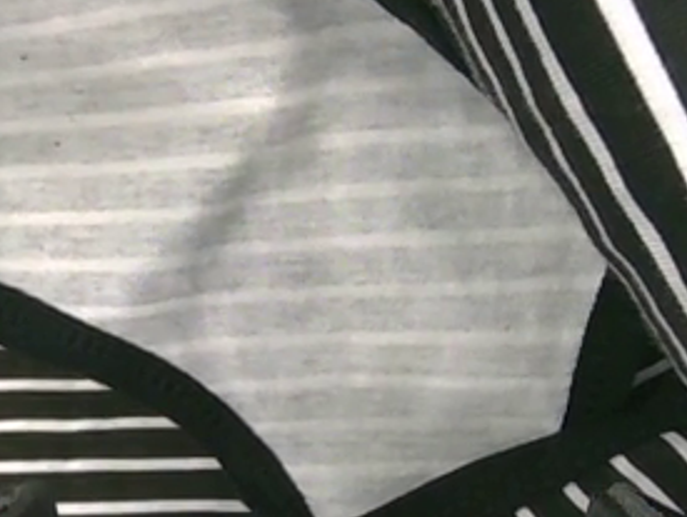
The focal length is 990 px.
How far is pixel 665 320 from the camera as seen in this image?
0.322ft

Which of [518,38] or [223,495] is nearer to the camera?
[518,38]

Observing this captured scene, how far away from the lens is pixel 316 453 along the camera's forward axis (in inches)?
7.83

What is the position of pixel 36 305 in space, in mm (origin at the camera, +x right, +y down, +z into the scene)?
(-62, 10, 196)

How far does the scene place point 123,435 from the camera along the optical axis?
213mm

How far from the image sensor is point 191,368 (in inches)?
7.84

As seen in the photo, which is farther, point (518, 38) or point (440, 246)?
point (440, 246)

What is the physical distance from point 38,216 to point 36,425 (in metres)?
0.050

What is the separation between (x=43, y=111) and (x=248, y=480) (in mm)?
85

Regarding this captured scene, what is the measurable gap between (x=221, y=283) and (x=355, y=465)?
0.046m

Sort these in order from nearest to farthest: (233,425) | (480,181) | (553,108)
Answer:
1. (553,108)
2. (480,181)
3. (233,425)

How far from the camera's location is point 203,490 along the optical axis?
8.25 inches

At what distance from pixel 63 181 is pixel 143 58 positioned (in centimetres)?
3.0

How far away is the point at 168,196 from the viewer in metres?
0.190

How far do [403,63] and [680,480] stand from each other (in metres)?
0.088

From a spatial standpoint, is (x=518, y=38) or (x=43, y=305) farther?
(x=43, y=305)

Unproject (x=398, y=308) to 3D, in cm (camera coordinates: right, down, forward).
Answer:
(1.0, 1.0, 18.7)

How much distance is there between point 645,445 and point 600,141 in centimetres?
9.7

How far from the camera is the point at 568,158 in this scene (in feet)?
0.325

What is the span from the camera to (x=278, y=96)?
0.595 ft

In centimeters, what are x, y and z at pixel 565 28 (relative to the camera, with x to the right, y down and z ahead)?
(1.9, -2.0, 9.0)

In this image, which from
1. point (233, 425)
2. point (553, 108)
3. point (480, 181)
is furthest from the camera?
point (233, 425)

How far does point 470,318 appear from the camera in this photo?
18.3cm
